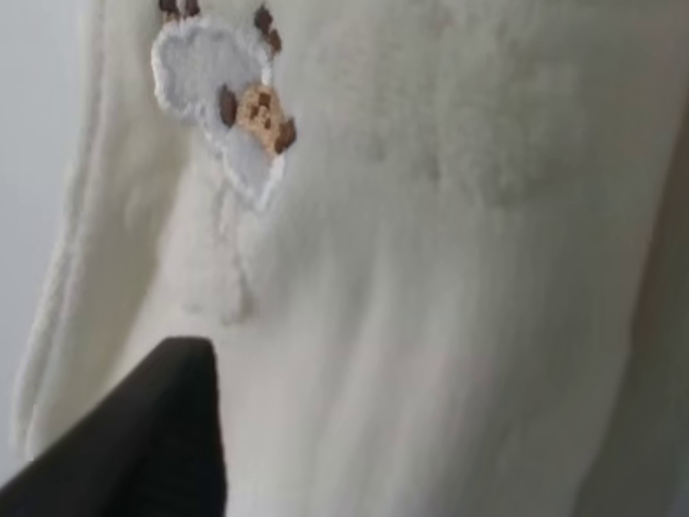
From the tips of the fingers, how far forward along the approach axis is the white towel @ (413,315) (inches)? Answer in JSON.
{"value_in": 1.2}
